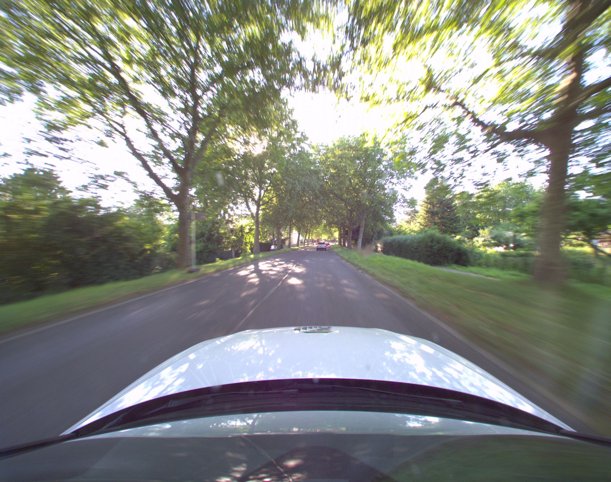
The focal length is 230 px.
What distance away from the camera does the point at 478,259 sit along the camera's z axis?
20.0 meters

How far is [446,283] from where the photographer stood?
6994 mm

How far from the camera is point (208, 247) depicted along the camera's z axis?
27.4 metres

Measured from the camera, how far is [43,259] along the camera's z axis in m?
10.9

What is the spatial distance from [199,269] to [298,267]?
5.30 metres

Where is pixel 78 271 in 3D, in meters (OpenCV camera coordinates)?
(-12.58, 1.68, 12.43)

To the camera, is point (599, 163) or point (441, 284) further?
point (599, 163)

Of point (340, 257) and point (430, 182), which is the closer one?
point (430, 182)

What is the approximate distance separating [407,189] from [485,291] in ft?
100

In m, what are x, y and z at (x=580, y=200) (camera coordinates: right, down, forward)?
(19.43, -2.79, 16.38)

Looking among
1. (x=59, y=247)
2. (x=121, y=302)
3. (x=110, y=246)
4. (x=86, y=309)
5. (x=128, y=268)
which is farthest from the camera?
(x=128, y=268)

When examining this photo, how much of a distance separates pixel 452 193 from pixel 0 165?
807 inches

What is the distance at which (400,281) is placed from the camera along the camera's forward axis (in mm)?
7469

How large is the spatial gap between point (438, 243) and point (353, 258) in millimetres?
9433

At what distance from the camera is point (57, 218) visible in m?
10.5

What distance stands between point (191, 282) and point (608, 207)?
2269 cm

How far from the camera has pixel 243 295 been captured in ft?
21.5

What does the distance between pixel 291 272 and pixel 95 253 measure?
11.1 meters

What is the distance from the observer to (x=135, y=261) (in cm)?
1722

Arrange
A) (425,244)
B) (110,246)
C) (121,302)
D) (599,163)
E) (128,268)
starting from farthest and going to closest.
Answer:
1. (425,244)
2. (128,268)
3. (110,246)
4. (599,163)
5. (121,302)

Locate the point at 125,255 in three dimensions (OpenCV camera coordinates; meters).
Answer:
(-12.04, 0.98, 14.90)

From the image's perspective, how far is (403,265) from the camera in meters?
11.6

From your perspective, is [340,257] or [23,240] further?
[340,257]
